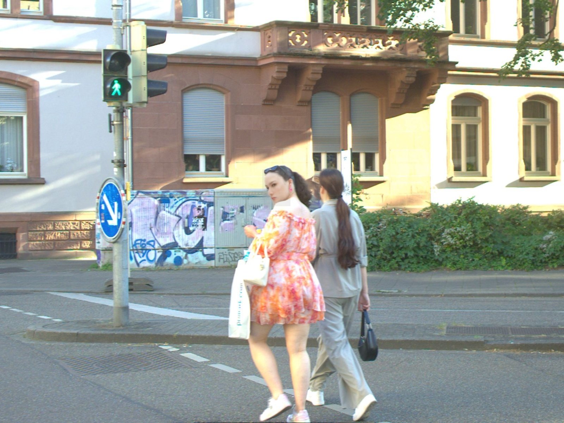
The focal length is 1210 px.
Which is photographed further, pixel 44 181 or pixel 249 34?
pixel 249 34

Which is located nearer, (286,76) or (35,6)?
(286,76)

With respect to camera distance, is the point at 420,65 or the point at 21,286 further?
the point at 420,65

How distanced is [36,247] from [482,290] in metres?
11.8

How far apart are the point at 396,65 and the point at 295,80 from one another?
261 centimetres

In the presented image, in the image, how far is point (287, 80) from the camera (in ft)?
98.4

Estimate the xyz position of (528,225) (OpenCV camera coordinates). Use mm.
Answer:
(5839, 333, 28757)

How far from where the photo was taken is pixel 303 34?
29888 mm

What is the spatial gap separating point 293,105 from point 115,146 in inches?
190

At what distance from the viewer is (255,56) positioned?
3019 centimetres

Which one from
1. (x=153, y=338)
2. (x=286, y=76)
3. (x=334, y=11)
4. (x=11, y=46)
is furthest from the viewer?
(x=334, y=11)

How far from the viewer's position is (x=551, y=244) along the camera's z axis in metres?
23.6

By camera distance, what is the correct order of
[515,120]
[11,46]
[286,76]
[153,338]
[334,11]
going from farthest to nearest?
1. [515,120]
2. [334,11]
3. [286,76]
4. [11,46]
5. [153,338]

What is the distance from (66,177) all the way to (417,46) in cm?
967

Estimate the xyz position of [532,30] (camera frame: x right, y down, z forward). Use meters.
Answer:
(7.07, -5.08, 34.14)

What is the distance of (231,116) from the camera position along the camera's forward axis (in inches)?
1189

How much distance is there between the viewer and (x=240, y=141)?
30150 millimetres

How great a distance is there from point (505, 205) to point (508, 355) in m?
18.2

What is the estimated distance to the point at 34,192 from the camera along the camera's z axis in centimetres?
2803

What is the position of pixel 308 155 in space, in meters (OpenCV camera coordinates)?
(0.68, -1.43, 30.95)

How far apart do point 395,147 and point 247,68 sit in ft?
15.5

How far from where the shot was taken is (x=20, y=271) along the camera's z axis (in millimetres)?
24352

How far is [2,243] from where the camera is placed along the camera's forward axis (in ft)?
91.2
